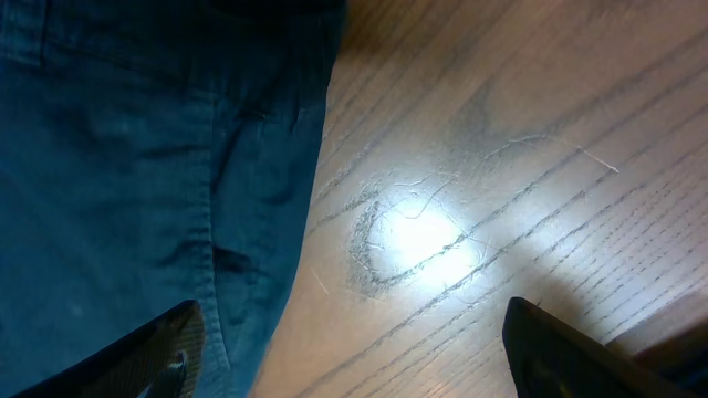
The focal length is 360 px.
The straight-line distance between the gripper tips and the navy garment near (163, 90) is 0.144 meters.
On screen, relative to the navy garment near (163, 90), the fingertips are lower.
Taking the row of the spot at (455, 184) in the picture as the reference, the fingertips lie below it.
